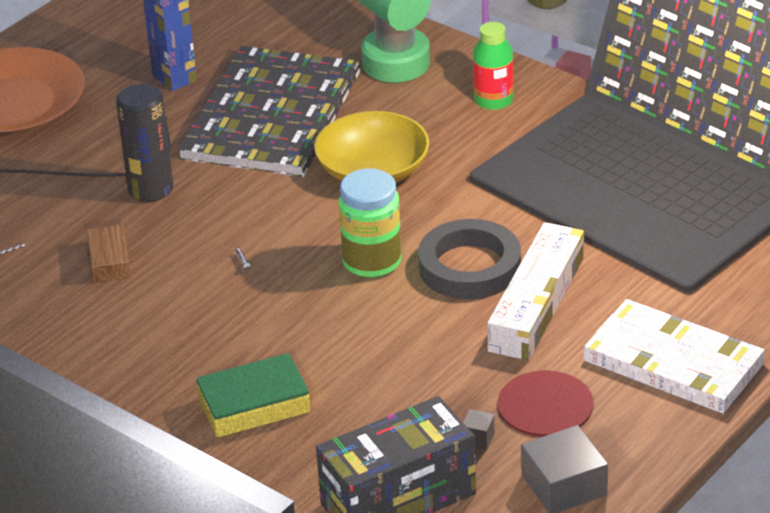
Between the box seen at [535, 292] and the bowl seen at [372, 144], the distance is 0.37 m.
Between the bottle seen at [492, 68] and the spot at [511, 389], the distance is 0.52 m.
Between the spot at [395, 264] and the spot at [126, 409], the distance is 0.35 m.
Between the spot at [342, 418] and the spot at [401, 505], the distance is 0.17 m.
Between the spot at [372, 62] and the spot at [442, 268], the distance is 0.41 m.
